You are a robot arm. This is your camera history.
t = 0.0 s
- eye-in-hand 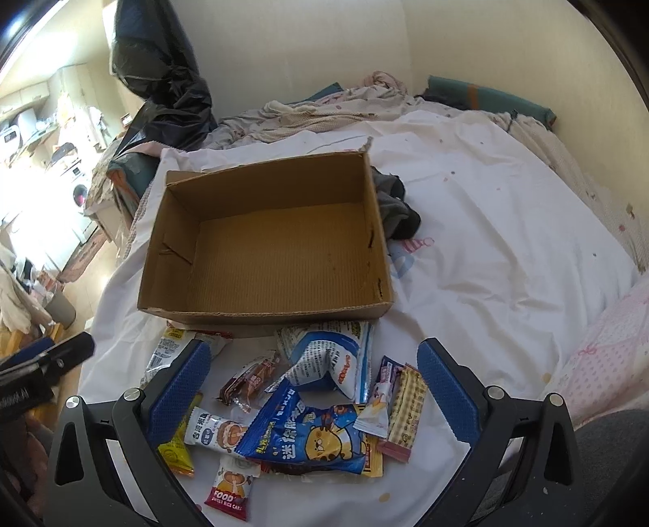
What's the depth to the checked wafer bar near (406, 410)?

Depth: 19.2 cm.

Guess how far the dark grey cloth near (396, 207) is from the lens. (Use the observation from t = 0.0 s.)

I'd say 34.1 cm.

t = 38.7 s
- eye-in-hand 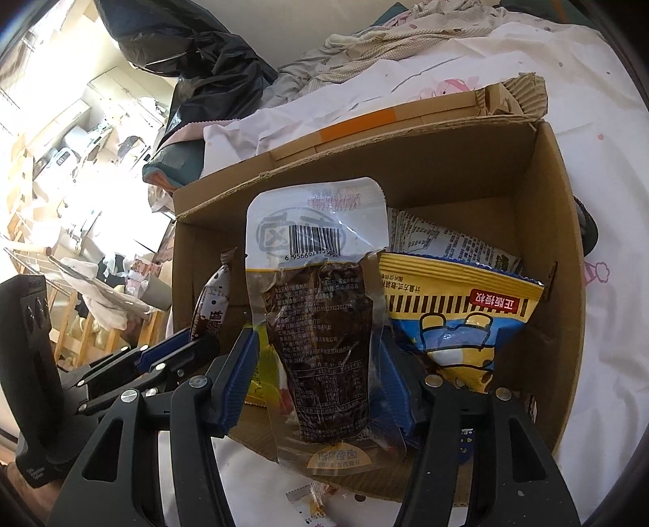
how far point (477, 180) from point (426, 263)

Roughly 8.4 cm in a straight line.

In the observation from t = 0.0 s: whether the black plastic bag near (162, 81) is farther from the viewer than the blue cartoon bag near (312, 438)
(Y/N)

Y

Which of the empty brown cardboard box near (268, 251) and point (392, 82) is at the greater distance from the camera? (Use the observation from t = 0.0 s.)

I think point (392, 82).

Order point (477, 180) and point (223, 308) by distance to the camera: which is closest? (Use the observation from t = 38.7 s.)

Point (477, 180).

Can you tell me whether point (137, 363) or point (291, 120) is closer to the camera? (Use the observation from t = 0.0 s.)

Point (137, 363) sits closer.

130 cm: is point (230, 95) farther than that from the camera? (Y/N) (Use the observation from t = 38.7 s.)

N

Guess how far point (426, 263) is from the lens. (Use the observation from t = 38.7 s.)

The depth is 10.0 cm.

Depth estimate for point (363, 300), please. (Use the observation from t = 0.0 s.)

I'd say 30.4 cm.

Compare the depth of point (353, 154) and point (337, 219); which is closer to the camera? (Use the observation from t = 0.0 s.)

Point (353, 154) is closest.

